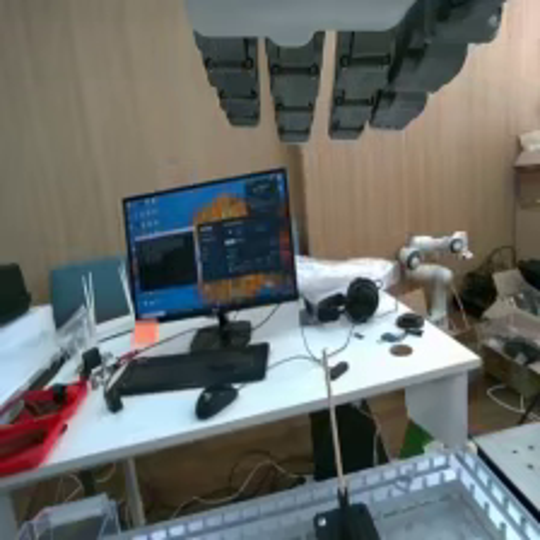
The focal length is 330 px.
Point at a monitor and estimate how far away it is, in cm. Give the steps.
Location: (215, 249)
Opposite edges: (132, 268), (292, 252)
Size in pixels = sqrt((292 - 132)^2 + (268 - 252)^2) = 161 px
Real size ≈ 52.7 cm
Distance = focal length * real size / size in pixels = 330 * 52.7 / 161 = 108.0 cm
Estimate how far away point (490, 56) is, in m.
2.728
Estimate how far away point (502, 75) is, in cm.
275.5
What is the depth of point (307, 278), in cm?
110.6
